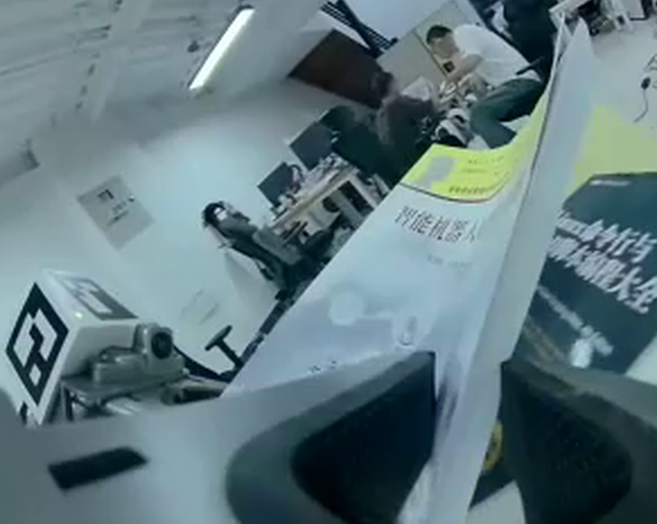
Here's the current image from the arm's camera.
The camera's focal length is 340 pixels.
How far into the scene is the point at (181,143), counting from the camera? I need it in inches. 161.5
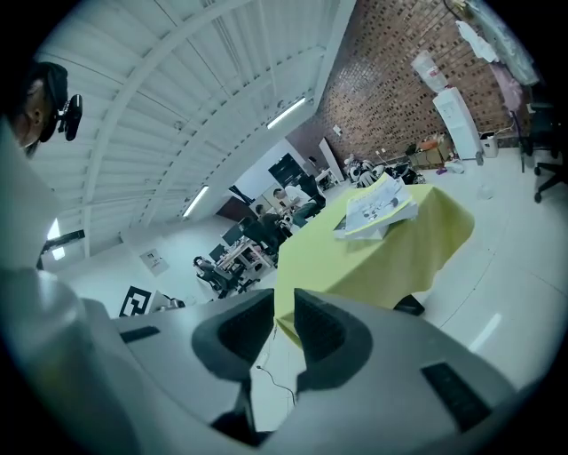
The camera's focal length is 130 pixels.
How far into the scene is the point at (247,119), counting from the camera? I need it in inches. 104.4
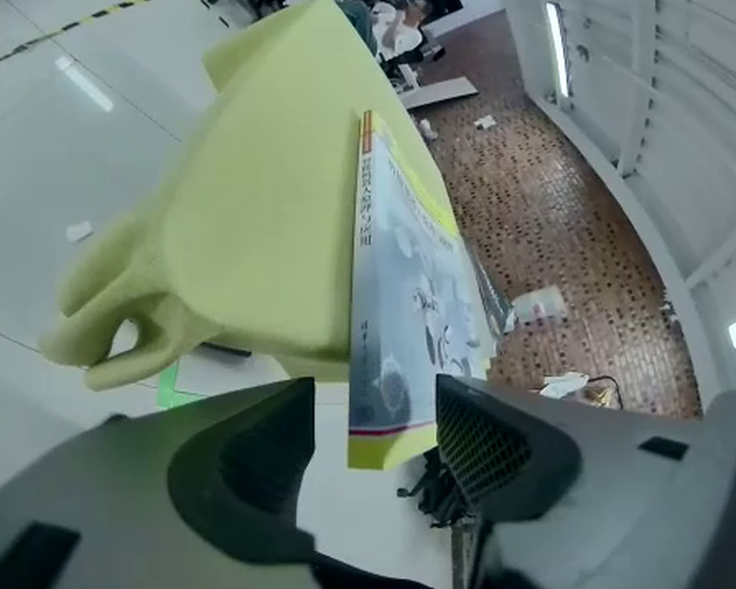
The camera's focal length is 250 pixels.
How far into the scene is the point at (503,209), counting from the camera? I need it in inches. 109.2
